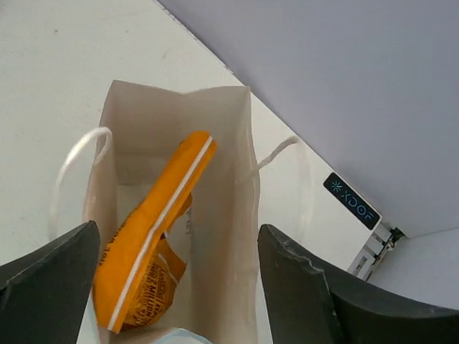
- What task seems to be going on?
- The gripper seems to be putting something into a bag or taking it out.
- Estimate the left/right move needed to align the gripper with the spot at (151, 252).
- Left: 2.4 centimetres
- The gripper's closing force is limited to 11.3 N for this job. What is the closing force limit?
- The closing force limit is 11.3 N.
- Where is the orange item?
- The orange item is inside the open white bag with handles.
- Along the approach axis only, how far from the fingertips to the spot at (151, 252)?
- ~4.9 centimetres
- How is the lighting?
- Soft and fairly even
